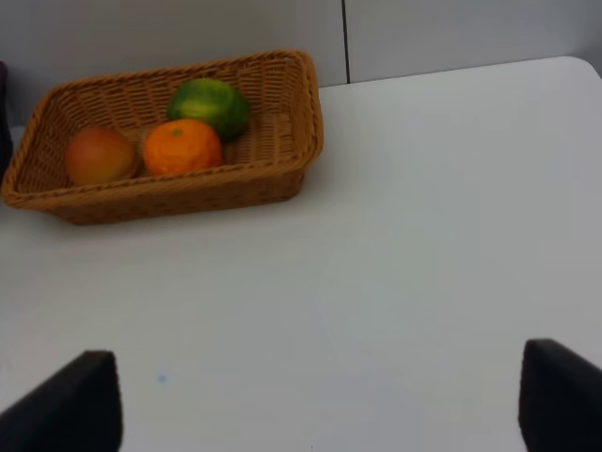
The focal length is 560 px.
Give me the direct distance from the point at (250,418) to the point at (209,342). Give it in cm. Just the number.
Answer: 7.5
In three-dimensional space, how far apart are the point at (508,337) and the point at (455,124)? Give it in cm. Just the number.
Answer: 25.7
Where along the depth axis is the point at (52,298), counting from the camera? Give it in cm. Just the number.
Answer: 50.6
